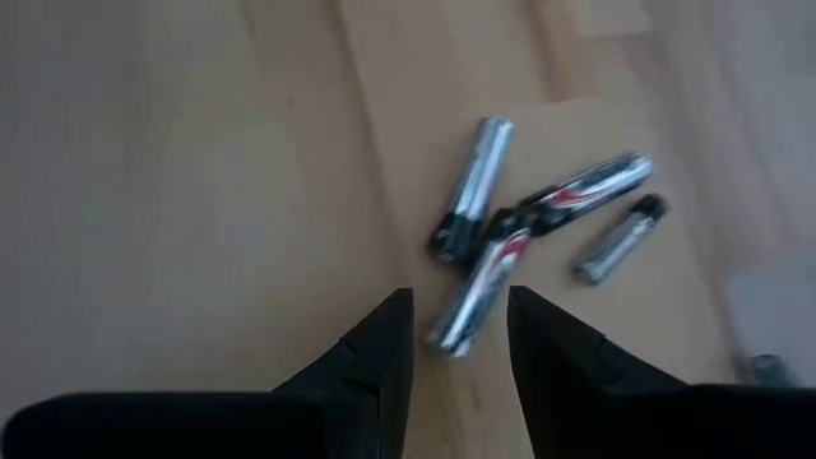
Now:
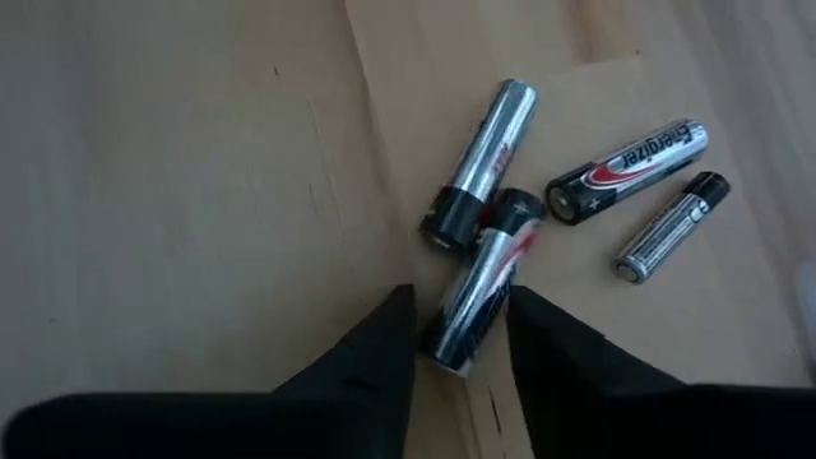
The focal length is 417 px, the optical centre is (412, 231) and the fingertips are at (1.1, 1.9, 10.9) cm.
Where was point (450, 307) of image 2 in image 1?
[450, 305]
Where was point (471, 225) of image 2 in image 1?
[468, 241]
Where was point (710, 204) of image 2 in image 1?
[654, 220]
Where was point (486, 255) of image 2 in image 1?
[478, 263]
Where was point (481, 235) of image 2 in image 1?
[477, 249]
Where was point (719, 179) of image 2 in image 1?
[659, 200]
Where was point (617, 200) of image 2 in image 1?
[576, 217]
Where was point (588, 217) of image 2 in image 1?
[552, 230]
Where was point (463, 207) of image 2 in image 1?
[462, 228]
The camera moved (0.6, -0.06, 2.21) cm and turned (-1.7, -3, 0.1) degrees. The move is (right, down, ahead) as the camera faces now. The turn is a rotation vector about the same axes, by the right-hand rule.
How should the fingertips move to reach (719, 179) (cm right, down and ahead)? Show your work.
Match in image 1: (659, 200)
Lens distortion: small
With the camera's turn undone = (659, 200) rotated by (1.7, 3, -0.1) degrees = (690, 186)
Shift in x = 690 − 719 = -29 px
Pixels from centre = 690 − 412 = 278 px
Depth = (focal length × move right − pixels from centre × move ahead) / shift = (417 × 0.6 − 278 × 2.21) / (-29) = (250.2 − 614.38) / (-29) = -364.18 / (-29) = 12.6 cm
Right of the camera = (x − centre x) × depth / focal length = (719 − 412) × 12.6 / 417 = 9.3 cm
Down from the camera = (y − centre y) × depth / focal length = (179 − 231) × 12.6 / 417 = -1.6 cm
Offset = (right, down, depth) − fingertips = (9.3, -1.6, 12.6) − (1.1, 1.9, 10.9) = (8.2, -3.5, 1.7) cm
Between the fingers? no
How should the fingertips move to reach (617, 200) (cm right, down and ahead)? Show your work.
Match in image 1: (576, 217)
Lens distortion: small
With the camera's turn undone = (576, 217) rotated by (1.7, 3, -0.1) degrees = (602, 204)
Shift in x = 602 − 617 = -15 px
Pixels from centre = 602 − 412 = 190 px
Depth = (focal length × move right − pixels from centre × move ahead) / shift = (417 × 0.6 − 190 × 2.21) / (-15) = (250.2 − 419.9) / (-15) = -169.7 / (-15) = 11.3 cm
Right of the camera = (x − centre x) × depth / focal length = (617 − 412) × 11.3 / 417 = 5.6 cm
Down from the camera = (y − centre y) × depth / focal length = (200 − 231) × 11.3 / 417 = -0.8 cm
Offset = (right, down, depth) − fingertips = (5.6, -0.8, 11.3) − (1.1, 1.9, 10.9) = (4.5, -2.7, 0.4) cm
Between the fingers? no
